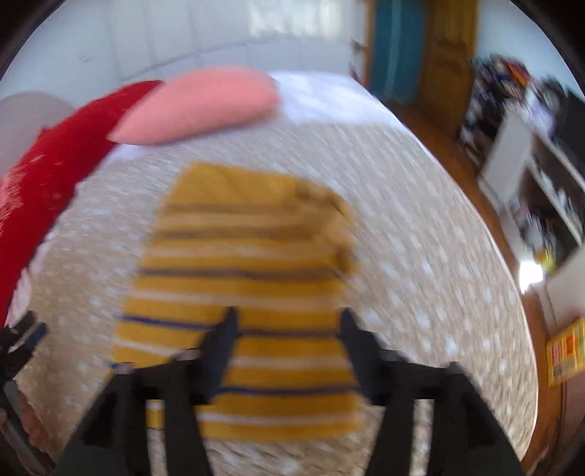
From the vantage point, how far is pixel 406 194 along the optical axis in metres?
0.32

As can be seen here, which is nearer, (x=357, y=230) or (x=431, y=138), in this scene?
(x=357, y=230)

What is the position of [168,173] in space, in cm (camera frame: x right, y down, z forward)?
(-23.7, -15.5, 38.0)

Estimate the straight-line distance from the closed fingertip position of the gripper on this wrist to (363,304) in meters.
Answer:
0.12

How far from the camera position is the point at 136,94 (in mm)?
604

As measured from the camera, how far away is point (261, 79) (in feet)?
1.36

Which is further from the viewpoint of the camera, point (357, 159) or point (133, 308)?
point (357, 159)

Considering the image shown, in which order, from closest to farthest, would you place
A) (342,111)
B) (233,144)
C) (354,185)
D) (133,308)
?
(133,308) → (354,185) → (233,144) → (342,111)

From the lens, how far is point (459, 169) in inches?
52.98

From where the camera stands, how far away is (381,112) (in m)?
0.57

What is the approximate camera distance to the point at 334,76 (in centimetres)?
88.4

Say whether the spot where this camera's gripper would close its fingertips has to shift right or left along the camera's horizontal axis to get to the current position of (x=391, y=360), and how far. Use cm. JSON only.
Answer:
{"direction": "right", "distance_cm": 3.8}

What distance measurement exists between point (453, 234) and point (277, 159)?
321 millimetres

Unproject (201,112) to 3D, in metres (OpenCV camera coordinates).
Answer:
(-0.192, -0.308, 0.400)

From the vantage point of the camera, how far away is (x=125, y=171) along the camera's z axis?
40.6 cm

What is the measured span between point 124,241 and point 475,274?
0.53 metres

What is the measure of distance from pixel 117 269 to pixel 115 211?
15.1 cm

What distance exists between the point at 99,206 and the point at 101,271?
192mm

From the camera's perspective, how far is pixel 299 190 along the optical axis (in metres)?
0.29

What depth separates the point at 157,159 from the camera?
16.55 inches

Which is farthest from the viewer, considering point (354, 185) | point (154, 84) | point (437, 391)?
point (154, 84)

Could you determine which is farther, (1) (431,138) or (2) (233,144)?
(1) (431,138)

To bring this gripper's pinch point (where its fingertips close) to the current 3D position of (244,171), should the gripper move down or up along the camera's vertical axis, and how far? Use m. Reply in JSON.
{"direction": "up", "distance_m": 0.157}

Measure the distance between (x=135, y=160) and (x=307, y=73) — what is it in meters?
0.95

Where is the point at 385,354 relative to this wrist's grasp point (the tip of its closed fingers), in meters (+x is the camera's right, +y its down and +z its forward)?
(0.037, 0.003, -0.054)

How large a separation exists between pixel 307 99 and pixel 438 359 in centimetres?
76.6

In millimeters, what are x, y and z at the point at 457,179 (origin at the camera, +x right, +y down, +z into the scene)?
(1261, -541, 1260)
